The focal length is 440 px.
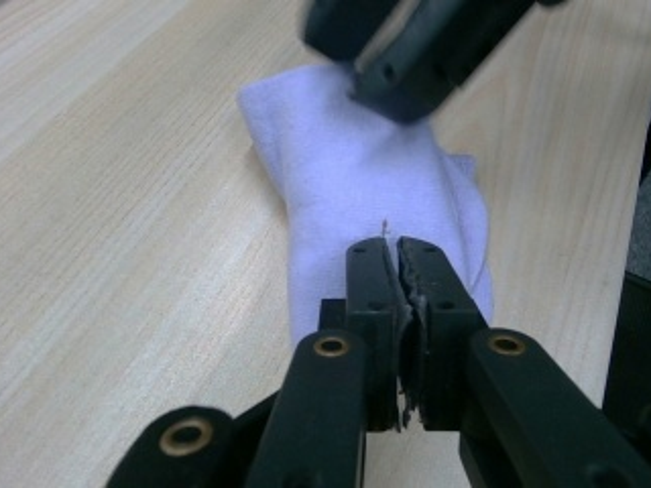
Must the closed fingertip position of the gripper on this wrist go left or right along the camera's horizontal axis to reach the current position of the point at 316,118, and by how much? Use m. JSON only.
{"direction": "left", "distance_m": 0.020}

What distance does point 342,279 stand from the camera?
0.103 meters

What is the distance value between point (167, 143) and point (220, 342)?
0.234 feet

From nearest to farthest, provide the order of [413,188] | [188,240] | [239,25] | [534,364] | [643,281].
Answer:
[534,364]
[413,188]
[188,240]
[239,25]
[643,281]

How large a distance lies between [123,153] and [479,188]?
120 mm

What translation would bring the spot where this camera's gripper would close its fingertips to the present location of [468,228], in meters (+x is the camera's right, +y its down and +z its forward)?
(0.023, -0.012, 0.011)

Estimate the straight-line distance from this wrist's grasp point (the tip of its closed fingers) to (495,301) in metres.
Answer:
0.039

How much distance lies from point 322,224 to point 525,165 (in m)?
0.093

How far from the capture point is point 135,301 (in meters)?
0.125

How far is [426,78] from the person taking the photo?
0.104 metres

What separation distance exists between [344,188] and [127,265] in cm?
6.8

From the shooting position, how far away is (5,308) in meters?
0.122

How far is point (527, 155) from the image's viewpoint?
0.159 metres

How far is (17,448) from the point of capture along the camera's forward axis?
4.19 inches

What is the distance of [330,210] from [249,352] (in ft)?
0.149

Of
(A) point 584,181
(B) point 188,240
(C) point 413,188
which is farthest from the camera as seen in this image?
(A) point 584,181

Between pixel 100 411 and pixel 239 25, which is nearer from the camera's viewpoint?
pixel 100 411

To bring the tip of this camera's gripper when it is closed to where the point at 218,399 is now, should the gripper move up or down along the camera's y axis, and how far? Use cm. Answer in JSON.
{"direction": "down", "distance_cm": 3.2}

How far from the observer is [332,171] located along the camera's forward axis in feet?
0.352

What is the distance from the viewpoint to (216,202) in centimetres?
14.1

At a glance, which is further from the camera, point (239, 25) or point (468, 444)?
point (239, 25)

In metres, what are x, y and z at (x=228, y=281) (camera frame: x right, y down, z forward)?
(-0.027, 0.011, 0.129)

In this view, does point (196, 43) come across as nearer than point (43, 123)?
No

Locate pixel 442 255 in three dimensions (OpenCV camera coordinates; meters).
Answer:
(0.024, 0.002, 0.089)

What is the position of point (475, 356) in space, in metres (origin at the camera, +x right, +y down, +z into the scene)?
(0.022, 0.016, 0.063)

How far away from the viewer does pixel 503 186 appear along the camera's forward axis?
152mm
